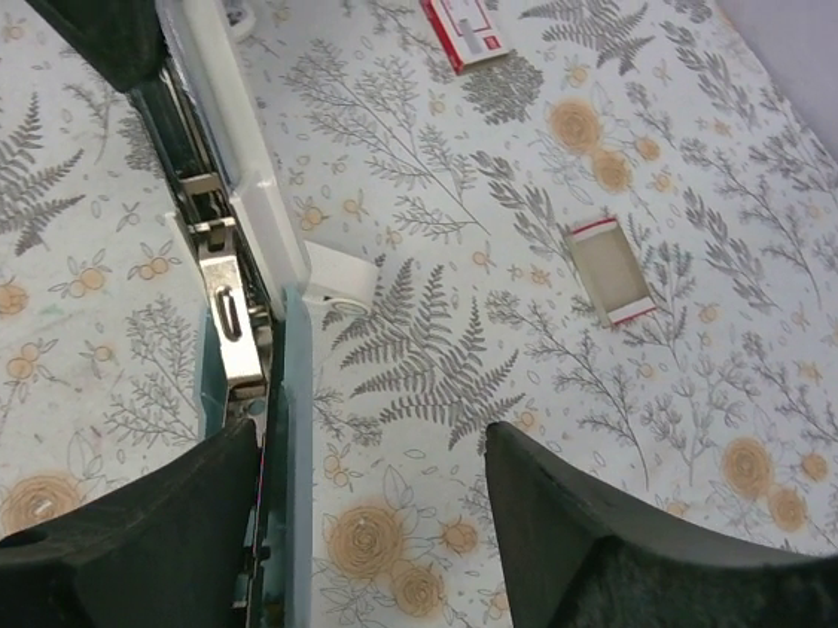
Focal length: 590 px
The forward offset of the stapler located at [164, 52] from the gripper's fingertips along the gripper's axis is 5.0 centimetres.
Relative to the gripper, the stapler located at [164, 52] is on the left.
